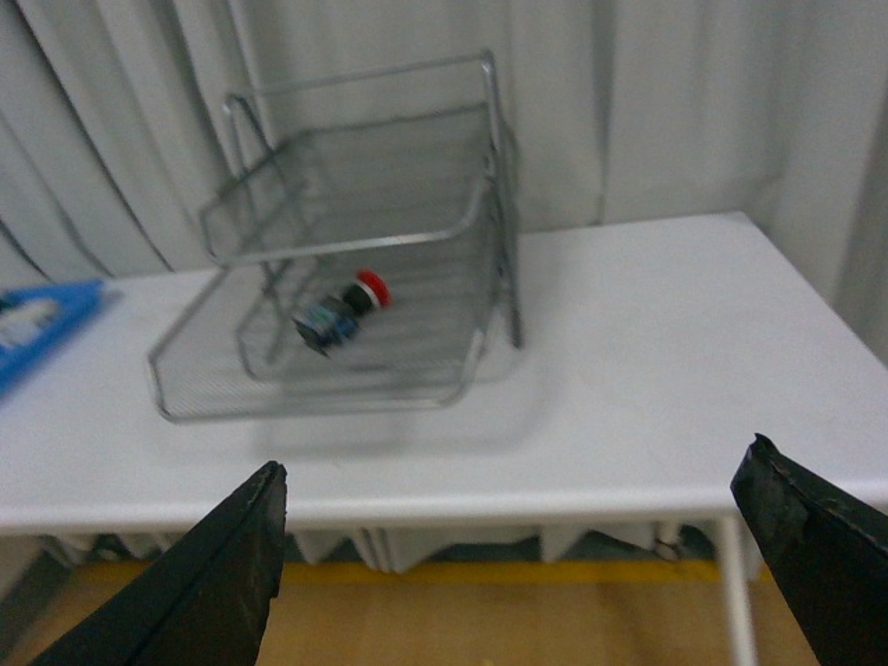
end effector tip to the button located at (x=342, y=310) distance: 0.37 m
